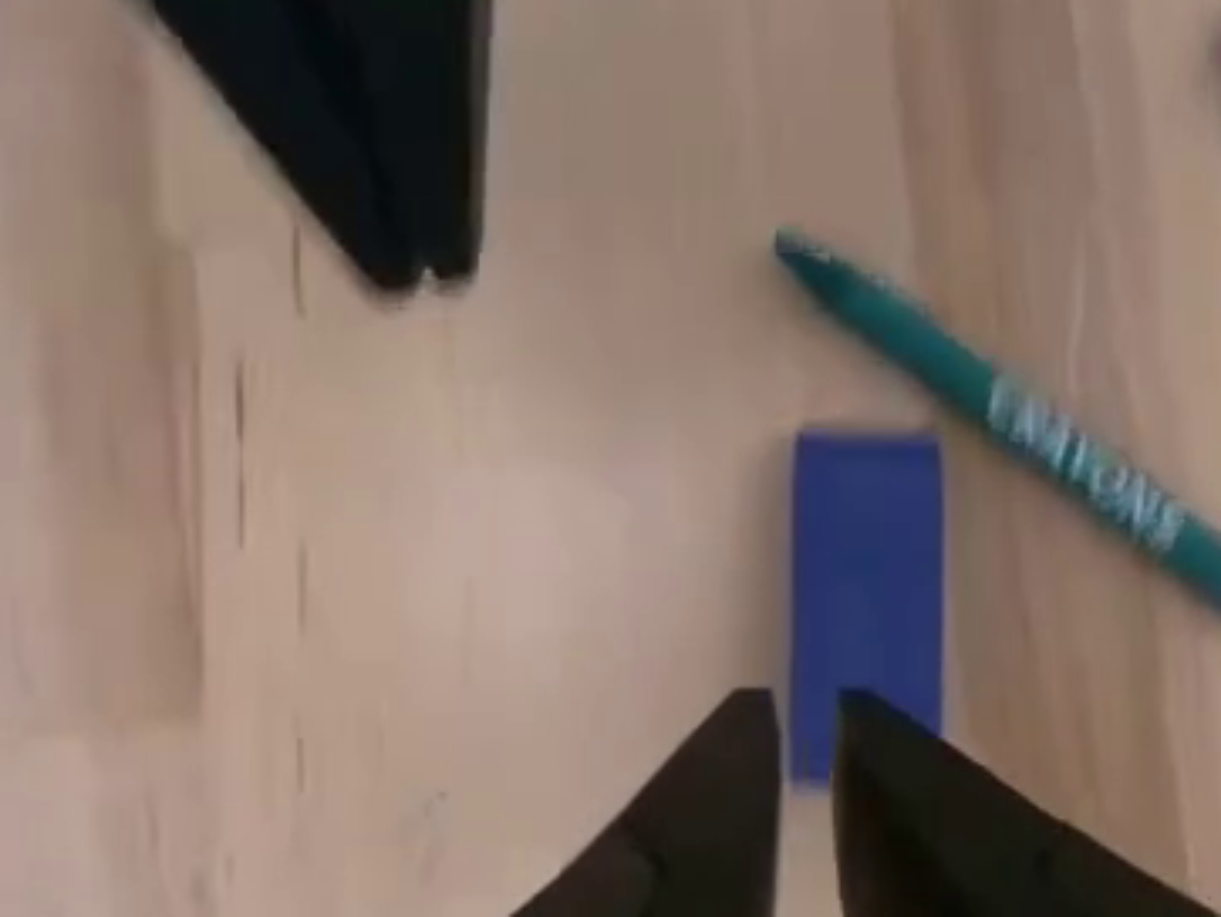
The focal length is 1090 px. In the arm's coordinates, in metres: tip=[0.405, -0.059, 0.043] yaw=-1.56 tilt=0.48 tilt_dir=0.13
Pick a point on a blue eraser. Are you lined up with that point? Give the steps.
Blue eraser: pixel (868, 547)
Spot straight below the gripper: (813, 716)
Gap right in the picture ≈ 0.007 m
Gap up in the picture ≈ 0.024 m
Picture right, in the arm's axes = (cos(yaw), sin(yaw)) = (cos(-1.56), sin(-1.56)) = (0.011, -1.000)
Picture up, in the arm's axes = (-sin(yaw), cos(yaw)) = (1.000, 0.011)
Move = gap right × picture right + gap up × picture up = 0.007 × (0.011, -1.000) + 0.024 × (1.000, 0.011) = (0.024, -0.007) m
New position = tip + move = (0.405, -0.059) + (0.024, -0.007) = (0.429, -0.066) m
Length of the move = √(0.024² + (-0.007)²) = 0.025 m
Lined up (within 0.02 m)? 0.025 ≥ 0.02, so no
